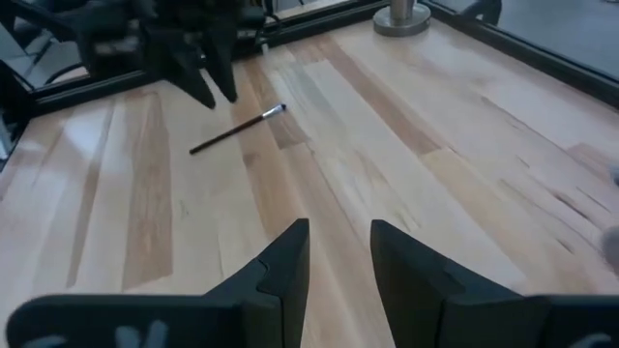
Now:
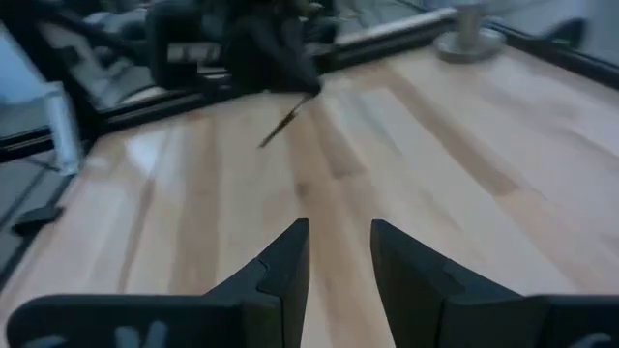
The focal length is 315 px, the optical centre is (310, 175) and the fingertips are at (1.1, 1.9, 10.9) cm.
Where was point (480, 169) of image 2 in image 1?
[409, 133]
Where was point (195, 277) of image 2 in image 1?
[151, 255]
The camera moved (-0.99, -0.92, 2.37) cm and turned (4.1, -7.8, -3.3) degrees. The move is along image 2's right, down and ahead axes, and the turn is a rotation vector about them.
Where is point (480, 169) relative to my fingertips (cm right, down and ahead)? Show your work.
Same point in image 1: (409, 133)
Lens distortion: small
Without the rotation = (409, 133) rotated by (-4.1, 7.8, 3.3) degrees = (459, 161)
Disparity in x = 459 - 480 = -21 px
Pixels from centre = 459 - 310 = 149 px
Depth = (focal length * move right - pixels from centre * move ahead) / disparity = (315 * (-0.99) - 149 * 2.37) / (-21) = (-311.85 - 353.13) / (-21) = -664.98 / (-21) = 31.7 cm
Right of the camera ≈ 17.3 cm
Down from the camera ≈ -0.6 cm
Offset = (right, down, depth) - fingertips = (17.3, -0.6, 31.7) - (1.1, 1.9, 10.9) = (16.2, -2.5, 20.8) cm
Between the fingers? no
